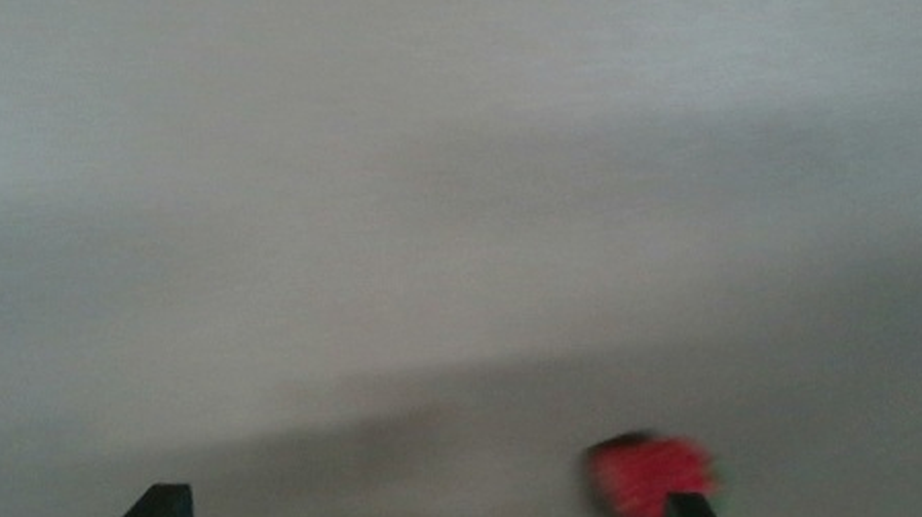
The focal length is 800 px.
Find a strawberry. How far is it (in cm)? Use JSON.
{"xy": [647, 479], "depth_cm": 23.2}
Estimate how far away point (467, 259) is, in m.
0.231
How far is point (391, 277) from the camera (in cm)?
22.9
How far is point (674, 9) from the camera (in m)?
0.234
